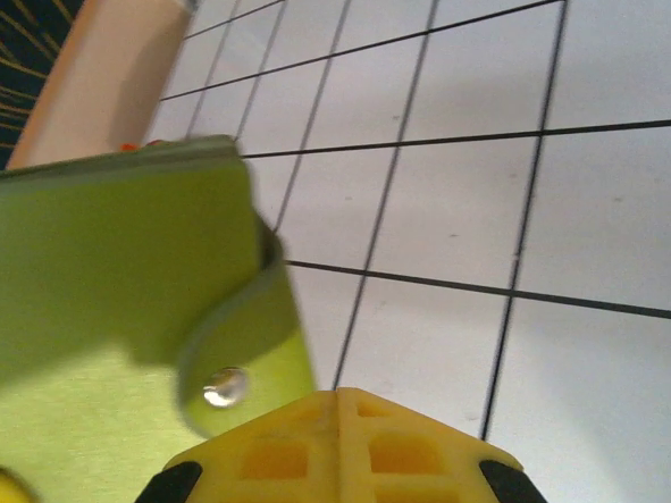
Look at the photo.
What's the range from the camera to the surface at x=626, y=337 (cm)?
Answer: 21.2
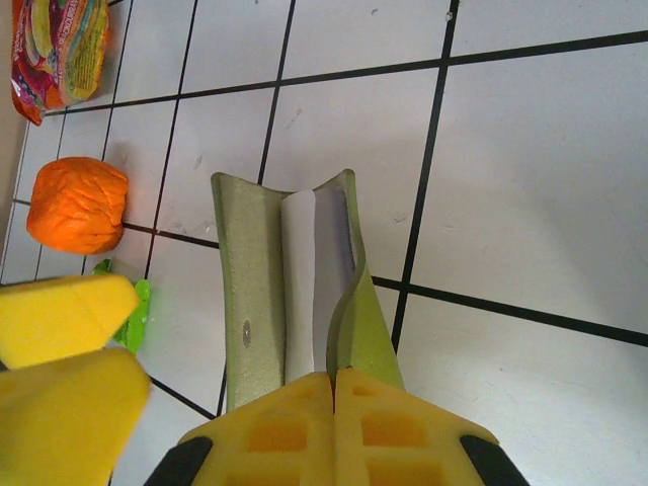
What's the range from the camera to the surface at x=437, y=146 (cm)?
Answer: 17.2
